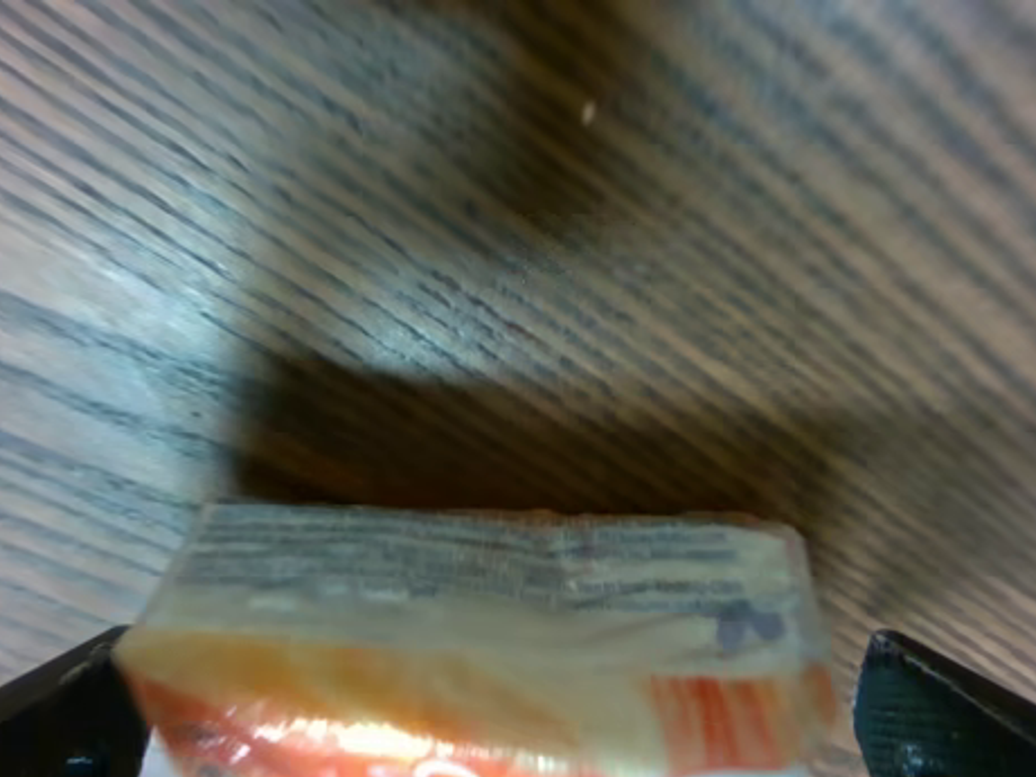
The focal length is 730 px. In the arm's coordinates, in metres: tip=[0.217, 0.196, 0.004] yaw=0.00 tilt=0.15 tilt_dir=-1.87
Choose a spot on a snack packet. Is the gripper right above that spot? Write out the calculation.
Snack packet: pixel (388, 661)
Where the gripper would land: (503, 587)
Offset right in the picture ≈ -0.010 m
Offset up in the picture ≈ 0.018 m (as if seen from straight overhead; perspective puts the point's pixel below the landing spot)
Picture right, in the arm's axes = (cos(yaw), sin(yaw)) = (cos(0.00), sin(0.00)) = (1.000, 0.000)
Picture up, in the arm's axes = (-sin(yaw), cos(yaw)) = (0.000, 1.000)
Move = offset right × picture right + offset up × picture up = -0.010 × (1.000, 0.000) + 0.018 × (0.000, 1.000) = (-0.010, 0.018) m
Target = tip + move = (0.217, 0.196) + (-0.010, 0.018) = (0.207, 0.214) m
Length of the move = √((-0.010)² + 0.018²) = 0.021 m
Lined up (within 0.02 m)? 0.021 ≥ 0.02, so no
